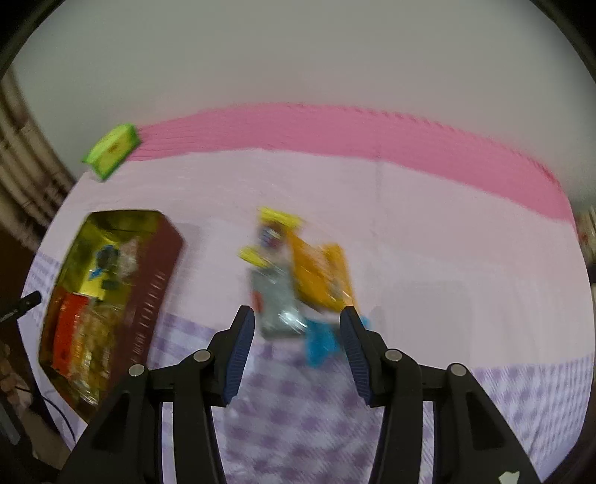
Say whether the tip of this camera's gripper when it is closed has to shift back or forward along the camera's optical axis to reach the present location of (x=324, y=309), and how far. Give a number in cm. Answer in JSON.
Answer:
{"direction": "forward", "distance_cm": 6.2}

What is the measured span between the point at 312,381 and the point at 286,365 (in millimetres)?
25

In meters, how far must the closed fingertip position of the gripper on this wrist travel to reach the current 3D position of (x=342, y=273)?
0.07

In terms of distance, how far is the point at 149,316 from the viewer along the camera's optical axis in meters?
0.18

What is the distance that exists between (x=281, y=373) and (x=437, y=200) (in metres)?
0.26

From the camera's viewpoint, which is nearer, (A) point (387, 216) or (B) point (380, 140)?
(A) point (387, 216)

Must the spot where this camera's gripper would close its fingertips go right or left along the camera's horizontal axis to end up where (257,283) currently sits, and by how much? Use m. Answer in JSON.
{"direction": "left", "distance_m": 0.032}

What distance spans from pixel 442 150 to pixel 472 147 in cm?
8.3

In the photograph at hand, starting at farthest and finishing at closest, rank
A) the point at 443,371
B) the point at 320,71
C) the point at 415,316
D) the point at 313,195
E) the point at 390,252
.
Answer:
the point at 320,71
the point at 313,195
the point at 390,252
the point at 415,316
the point at 443,371

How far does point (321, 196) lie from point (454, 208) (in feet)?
0.55

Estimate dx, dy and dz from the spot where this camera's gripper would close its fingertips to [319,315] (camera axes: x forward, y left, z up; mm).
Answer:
(60, -19, -16)

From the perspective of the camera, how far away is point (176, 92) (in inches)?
14.27

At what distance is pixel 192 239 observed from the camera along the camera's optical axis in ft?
0.80

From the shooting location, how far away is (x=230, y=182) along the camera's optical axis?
0.931 ft

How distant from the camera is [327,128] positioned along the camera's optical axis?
325mm

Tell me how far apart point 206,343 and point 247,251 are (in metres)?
0.10

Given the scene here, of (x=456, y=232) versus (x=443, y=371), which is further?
(x=456, y=232)

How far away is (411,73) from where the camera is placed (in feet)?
0.84

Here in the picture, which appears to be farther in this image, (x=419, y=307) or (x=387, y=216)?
(x=387, y=216)

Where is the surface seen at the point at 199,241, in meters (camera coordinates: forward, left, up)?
(0.241, 0.108, 0.014)

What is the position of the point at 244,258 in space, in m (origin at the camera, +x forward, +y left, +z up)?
(0.223, 0.051, -0.005)

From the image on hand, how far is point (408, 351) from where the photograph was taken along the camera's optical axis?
0.537 feet

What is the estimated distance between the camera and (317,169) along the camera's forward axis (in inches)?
11.01

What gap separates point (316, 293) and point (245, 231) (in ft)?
0.36

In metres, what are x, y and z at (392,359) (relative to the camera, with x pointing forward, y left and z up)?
(0.073, -0.035, -0.039)

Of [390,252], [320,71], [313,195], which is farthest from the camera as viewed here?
[320,71]

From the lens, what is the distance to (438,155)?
28.1cm
